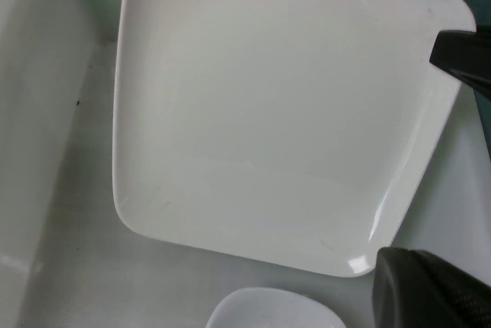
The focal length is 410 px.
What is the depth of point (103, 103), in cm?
46.9
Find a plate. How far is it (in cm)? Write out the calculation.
Position in the image: (284, 97)
Opposite edges: (113, 138), (438, 138)
Size in pixels = 438 - 113 = 325 px
Actual size ≈ 24.6 cm
Depth = focal length * actual size / size in pixels = 410 * 24.6 / 325 = 31.0 cm
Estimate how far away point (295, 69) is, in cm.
30.9
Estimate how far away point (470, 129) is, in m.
0.328
